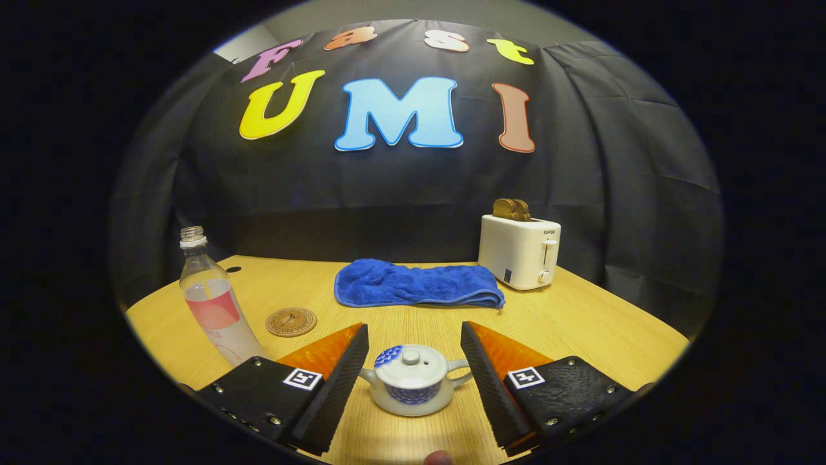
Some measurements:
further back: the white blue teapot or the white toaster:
The white toaster
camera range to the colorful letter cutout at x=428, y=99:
0.475 m
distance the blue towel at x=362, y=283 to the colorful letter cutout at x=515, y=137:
0.639 m
